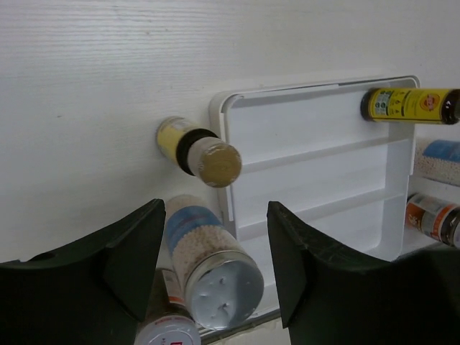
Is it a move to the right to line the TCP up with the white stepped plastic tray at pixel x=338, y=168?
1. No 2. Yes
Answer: 2.
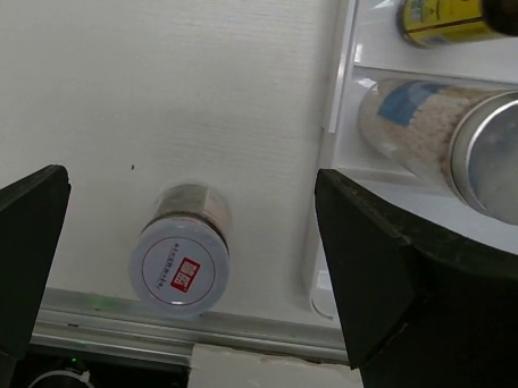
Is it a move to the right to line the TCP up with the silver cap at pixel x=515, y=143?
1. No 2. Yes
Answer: 2.
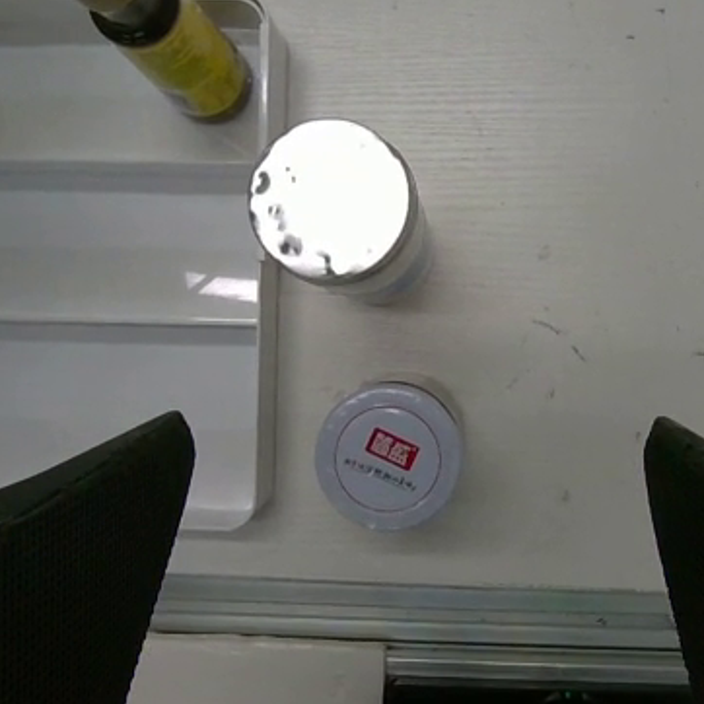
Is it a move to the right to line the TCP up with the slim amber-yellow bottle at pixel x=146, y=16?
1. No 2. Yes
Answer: 1.
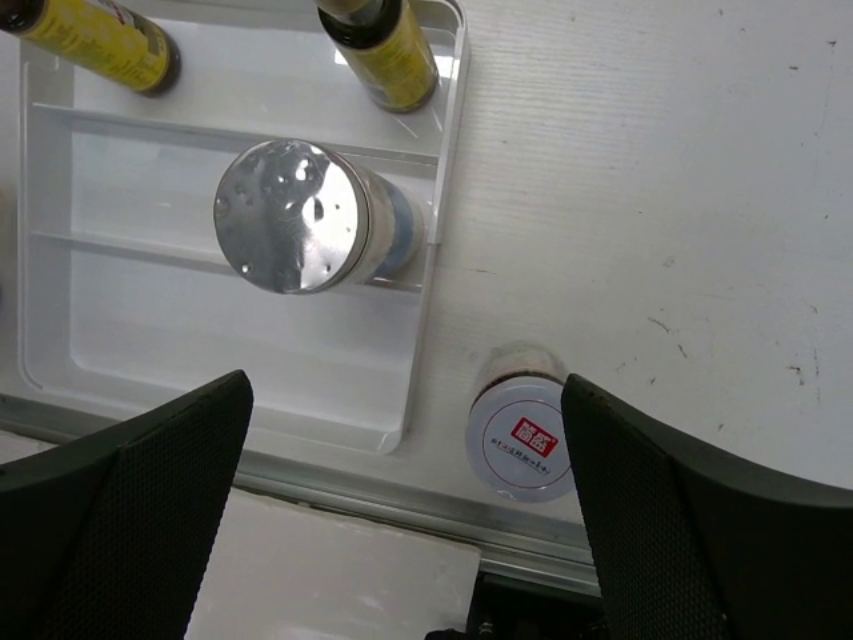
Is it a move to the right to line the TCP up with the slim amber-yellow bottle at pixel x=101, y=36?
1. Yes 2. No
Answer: 2.
